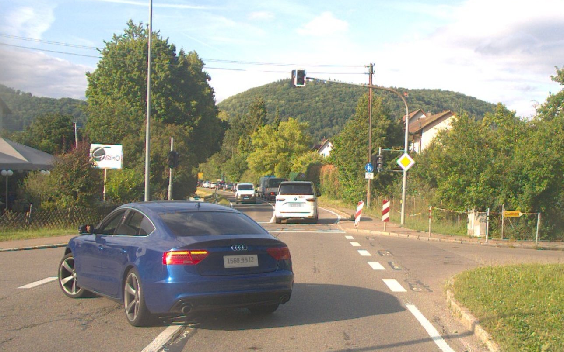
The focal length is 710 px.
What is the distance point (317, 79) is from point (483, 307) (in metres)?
22.6

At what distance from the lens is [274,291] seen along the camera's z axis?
7.72 meters

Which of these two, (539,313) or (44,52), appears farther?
(44,52)

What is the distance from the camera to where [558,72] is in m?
27.3

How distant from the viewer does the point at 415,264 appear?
1517 cm

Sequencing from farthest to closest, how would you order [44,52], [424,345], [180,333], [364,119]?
[364,119] → [44,52] → [180,333] → [424,345]

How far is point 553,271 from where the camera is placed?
13319mm

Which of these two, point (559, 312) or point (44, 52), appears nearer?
point (559, 312)

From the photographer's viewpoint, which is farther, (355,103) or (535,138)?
(355,103)

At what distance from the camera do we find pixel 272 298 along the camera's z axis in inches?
304

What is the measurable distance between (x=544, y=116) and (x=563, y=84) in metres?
1.43

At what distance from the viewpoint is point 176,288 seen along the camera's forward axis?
24.4ft

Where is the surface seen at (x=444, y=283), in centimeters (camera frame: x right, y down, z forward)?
(268, 170, 1147)

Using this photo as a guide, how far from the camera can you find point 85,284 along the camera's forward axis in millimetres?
10601

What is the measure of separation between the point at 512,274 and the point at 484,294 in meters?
2.91

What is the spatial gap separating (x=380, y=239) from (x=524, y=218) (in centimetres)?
650

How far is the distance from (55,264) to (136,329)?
342 inches

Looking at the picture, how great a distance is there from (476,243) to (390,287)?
13.5 metres

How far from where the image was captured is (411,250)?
19.1 m

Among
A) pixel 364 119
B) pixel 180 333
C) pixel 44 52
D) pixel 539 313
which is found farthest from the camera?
pixel 364 119

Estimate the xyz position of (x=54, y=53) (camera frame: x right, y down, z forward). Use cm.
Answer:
(-1384, -712, 4445)

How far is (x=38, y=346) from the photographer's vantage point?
7.14 m

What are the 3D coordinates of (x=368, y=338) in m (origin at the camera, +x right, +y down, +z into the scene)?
(0.92, 1.66, 7.50)
